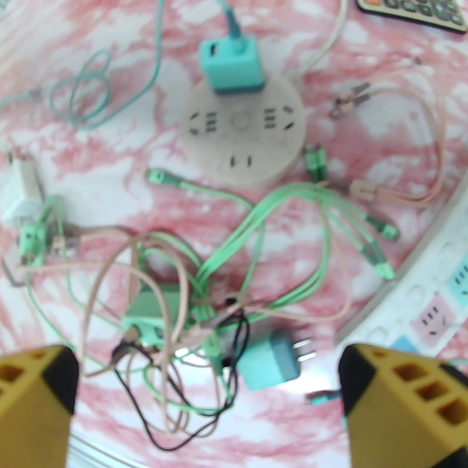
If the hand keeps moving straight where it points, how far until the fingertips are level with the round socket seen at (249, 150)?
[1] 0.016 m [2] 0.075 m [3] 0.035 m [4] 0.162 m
4
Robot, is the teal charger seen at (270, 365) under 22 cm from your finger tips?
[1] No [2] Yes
2
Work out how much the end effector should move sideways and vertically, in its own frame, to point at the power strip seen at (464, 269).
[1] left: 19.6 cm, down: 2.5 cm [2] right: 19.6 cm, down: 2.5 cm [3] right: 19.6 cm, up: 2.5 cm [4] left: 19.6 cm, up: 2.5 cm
2
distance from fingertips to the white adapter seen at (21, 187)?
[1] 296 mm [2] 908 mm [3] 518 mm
1
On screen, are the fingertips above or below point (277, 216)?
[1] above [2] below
2
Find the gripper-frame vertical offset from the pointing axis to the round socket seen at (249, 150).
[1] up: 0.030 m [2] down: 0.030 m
1
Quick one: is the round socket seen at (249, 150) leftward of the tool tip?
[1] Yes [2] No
2
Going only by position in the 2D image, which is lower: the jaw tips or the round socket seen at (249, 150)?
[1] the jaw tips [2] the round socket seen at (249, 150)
1
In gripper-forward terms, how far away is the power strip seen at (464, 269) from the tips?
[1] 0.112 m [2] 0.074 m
2
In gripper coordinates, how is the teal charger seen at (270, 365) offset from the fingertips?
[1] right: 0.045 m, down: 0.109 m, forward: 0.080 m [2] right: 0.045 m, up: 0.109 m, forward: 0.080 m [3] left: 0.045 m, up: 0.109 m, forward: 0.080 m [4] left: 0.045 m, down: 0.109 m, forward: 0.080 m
1
